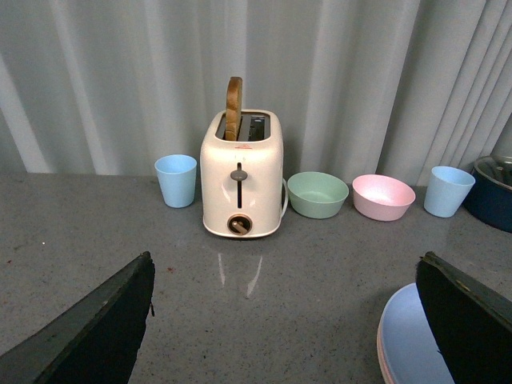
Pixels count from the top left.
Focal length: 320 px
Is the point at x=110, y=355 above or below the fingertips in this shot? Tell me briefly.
In the shot, the point at x=110, y=355 is below the fingertips.
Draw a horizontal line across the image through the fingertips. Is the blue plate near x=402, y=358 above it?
No.
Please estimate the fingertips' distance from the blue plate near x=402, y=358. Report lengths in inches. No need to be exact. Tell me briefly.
Close to 13 inches.
